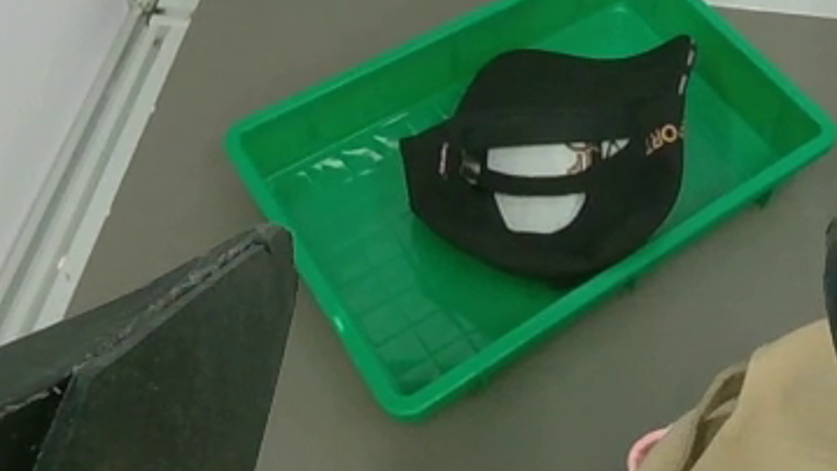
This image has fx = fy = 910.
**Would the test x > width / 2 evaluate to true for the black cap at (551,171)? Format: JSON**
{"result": "yes"}

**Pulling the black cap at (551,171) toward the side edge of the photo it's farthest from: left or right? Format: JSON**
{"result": "left"}

